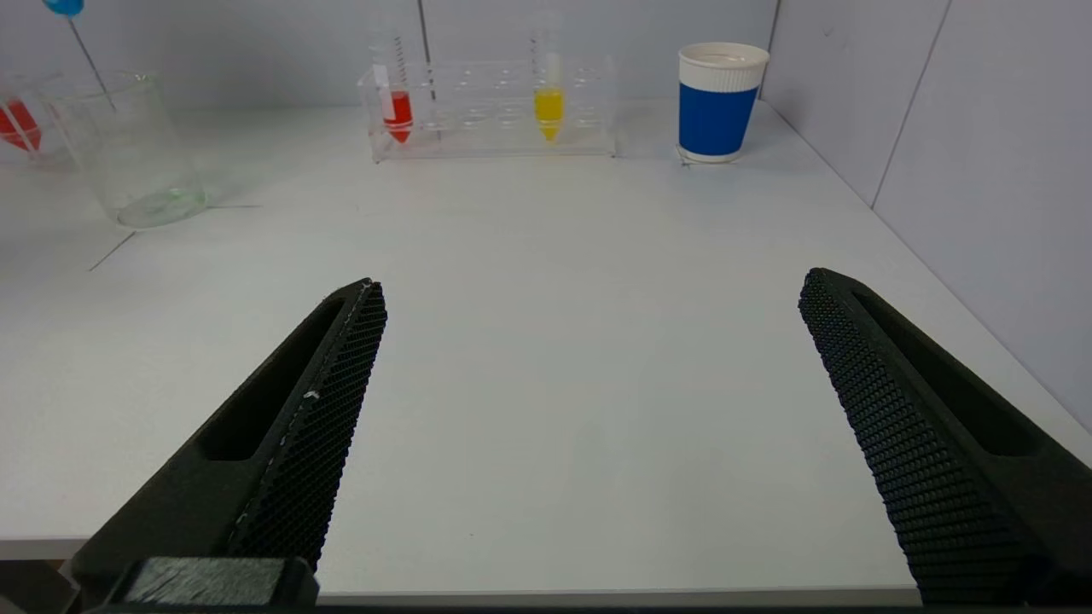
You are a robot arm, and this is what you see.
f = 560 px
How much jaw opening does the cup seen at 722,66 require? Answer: The real-world width of the cup seen at 722,66 is close to 6.4 centimeters.
